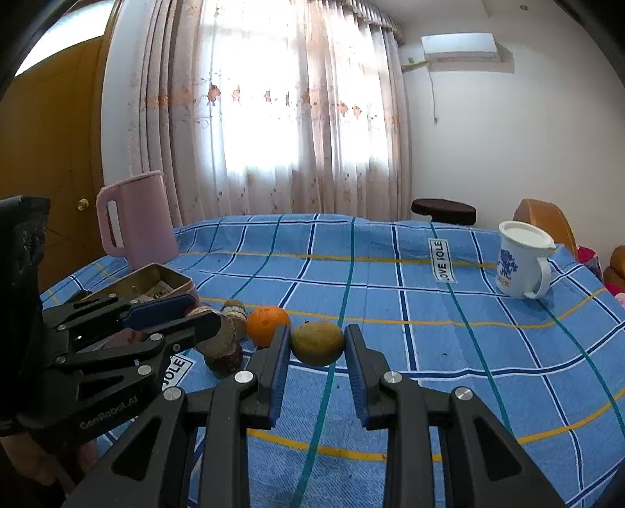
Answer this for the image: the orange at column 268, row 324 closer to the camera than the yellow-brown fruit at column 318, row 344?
no

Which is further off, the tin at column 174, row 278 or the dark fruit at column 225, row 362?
the tin

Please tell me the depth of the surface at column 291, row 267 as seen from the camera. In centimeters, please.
roughly 40.7 centimeters

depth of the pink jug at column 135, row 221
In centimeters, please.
roughly 41.3 centimeters

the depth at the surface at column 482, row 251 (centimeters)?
roughly 35.1 centimeters

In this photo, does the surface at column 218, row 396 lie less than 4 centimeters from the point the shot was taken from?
no

